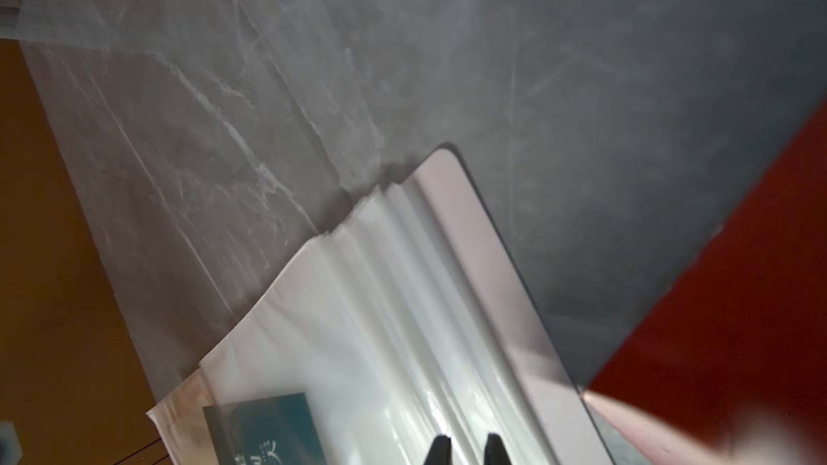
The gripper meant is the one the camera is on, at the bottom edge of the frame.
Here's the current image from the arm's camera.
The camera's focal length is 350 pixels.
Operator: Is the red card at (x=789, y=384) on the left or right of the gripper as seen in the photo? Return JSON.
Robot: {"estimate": "right"}
